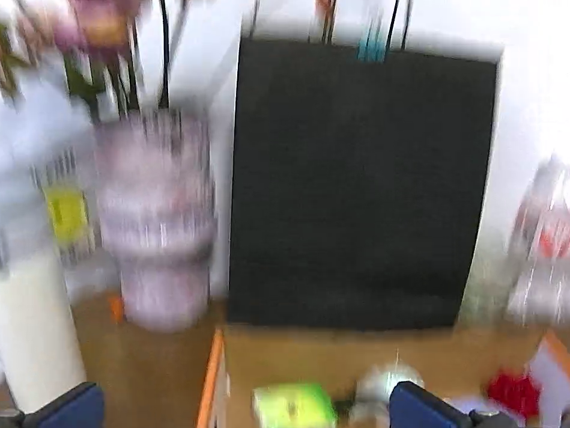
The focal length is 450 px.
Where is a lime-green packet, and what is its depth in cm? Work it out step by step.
Location: (294, 409)
Edges: (254, 414), (333, 407)
Apparent size = √((333 - 254)² + (414 - 407)²) = 79 px
Real size ≈ 7.0 cm
Distance = focal length · real size / apparent size = 450 · 7.0 / 79 = 39.9 cm
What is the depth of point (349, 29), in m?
0.44
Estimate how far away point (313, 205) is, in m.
0.44
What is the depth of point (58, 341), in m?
0.29
